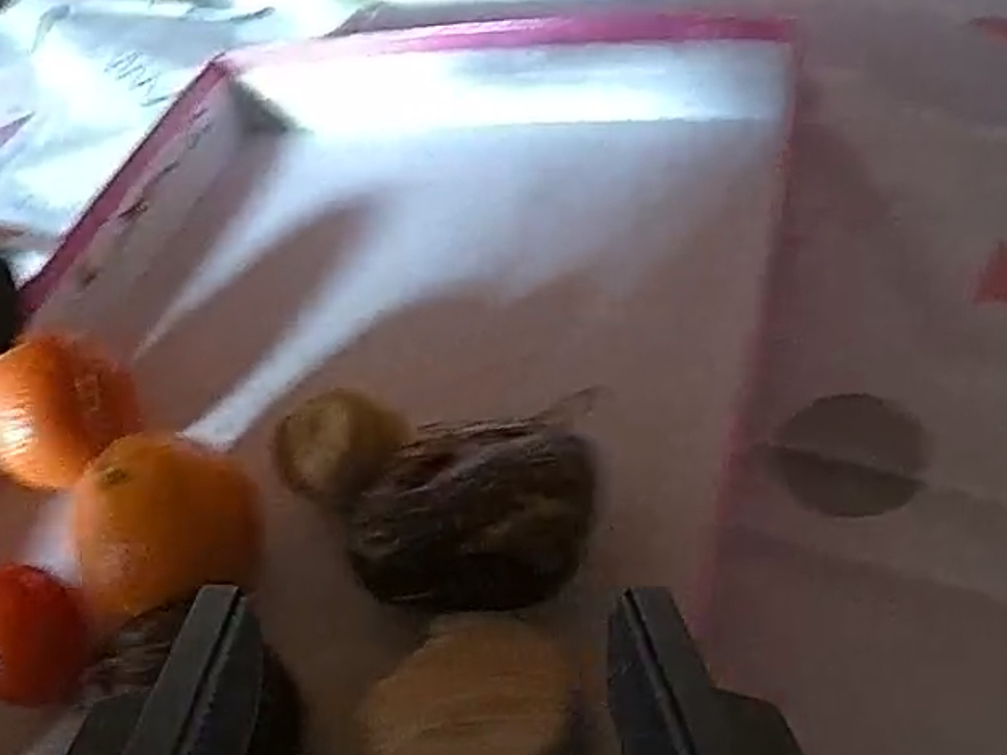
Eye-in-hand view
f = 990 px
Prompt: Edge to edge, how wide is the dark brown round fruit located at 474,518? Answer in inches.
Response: Just about 1.6 inches.

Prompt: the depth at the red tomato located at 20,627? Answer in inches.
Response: Around 7.3 inches.

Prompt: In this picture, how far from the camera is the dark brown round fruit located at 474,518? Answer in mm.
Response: 158 millimeters or so.

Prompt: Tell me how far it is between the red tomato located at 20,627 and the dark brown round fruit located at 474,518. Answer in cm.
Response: Estimated: 10.0 centimeters.

